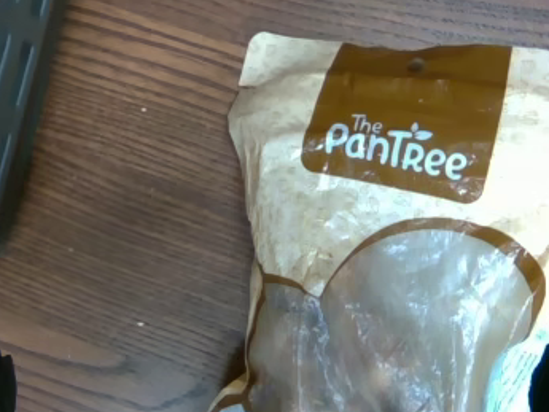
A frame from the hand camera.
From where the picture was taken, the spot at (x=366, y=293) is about 19.4 cm away.
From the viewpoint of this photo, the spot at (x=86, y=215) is 25.2 cm away.
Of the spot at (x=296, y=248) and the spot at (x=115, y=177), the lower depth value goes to the spot at (x=296, y=248).
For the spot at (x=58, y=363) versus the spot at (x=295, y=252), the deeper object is the spot at (x=58, y=363).
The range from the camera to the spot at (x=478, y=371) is 18.8 cm.
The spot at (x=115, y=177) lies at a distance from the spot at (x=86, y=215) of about 2.4 cm.
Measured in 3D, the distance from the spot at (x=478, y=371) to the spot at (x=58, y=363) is 19.7 cm.
